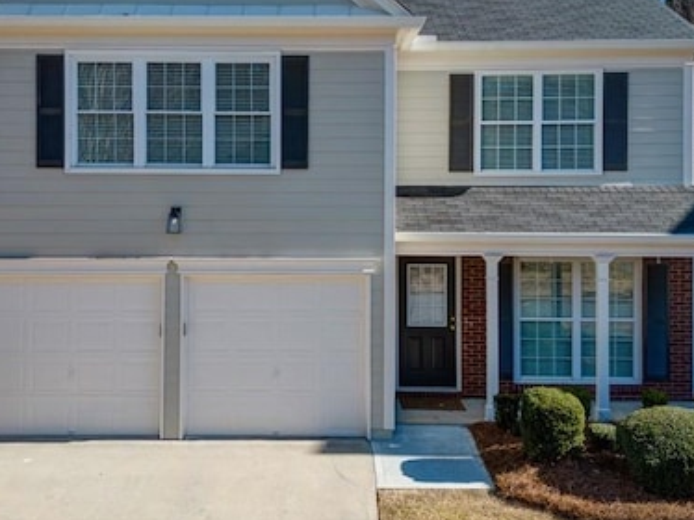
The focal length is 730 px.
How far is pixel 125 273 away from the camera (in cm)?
945

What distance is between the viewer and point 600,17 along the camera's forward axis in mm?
11400

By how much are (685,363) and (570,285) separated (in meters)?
2.15

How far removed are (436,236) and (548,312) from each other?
2611mm

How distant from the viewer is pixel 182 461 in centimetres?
899

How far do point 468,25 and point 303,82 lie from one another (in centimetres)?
359

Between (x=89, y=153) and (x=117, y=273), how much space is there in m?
1.62

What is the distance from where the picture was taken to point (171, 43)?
360 inches

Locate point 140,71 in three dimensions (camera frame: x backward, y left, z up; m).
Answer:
(-9.21, 2.70, 2.46)

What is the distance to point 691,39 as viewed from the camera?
35.2 feet

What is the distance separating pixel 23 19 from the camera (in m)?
8.81

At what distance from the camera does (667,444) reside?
7821mm

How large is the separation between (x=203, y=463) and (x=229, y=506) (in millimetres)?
1247

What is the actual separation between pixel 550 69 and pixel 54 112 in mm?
7227

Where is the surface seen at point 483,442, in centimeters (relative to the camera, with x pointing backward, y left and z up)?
(-943, -169, -226)

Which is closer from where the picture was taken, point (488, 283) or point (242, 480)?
point (242, 480)

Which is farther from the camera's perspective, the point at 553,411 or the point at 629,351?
the point at 629,351

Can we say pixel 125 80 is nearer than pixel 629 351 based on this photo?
Yes

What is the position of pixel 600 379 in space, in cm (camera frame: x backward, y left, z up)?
(-1030, -346, -161)

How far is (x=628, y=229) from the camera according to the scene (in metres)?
10.3

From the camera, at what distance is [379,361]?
9671 millimetres
